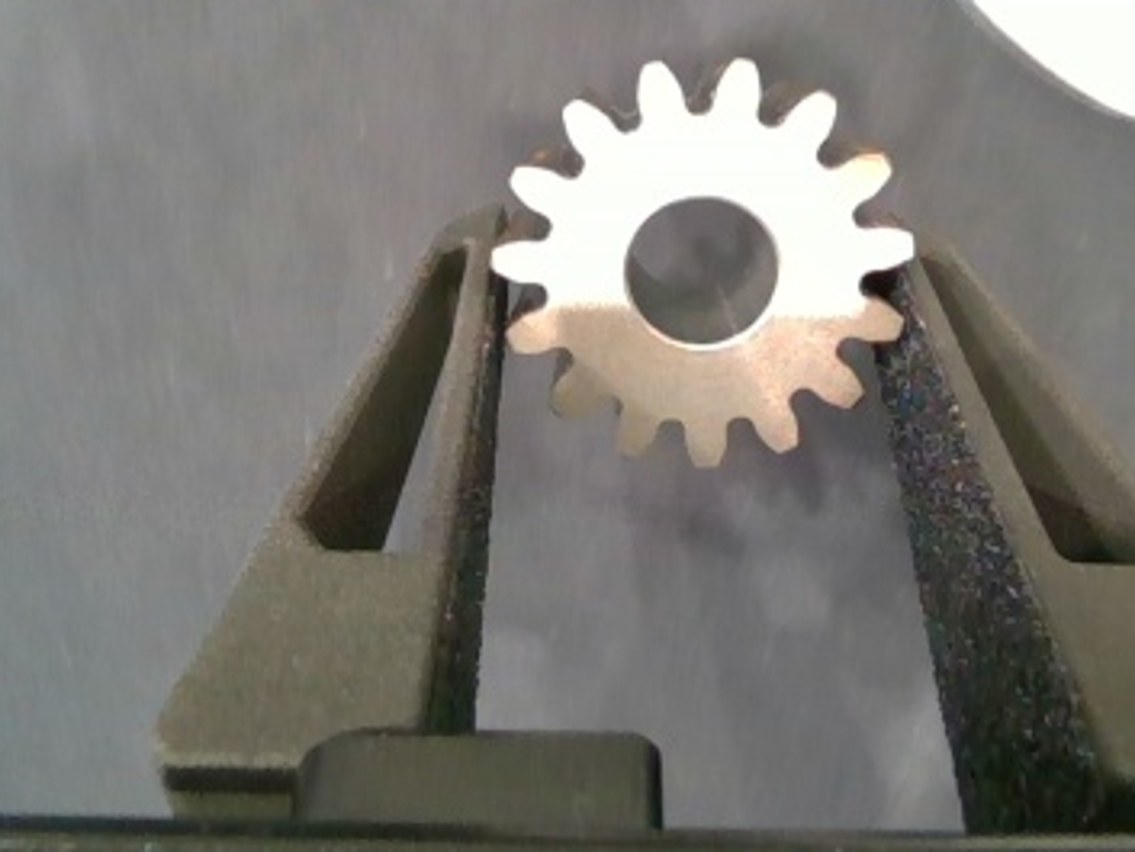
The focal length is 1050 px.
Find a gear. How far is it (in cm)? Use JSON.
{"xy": [708, 152], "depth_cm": 10.2}
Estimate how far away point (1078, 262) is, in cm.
17.9
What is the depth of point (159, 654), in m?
0.189
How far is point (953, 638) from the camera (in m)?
0.091
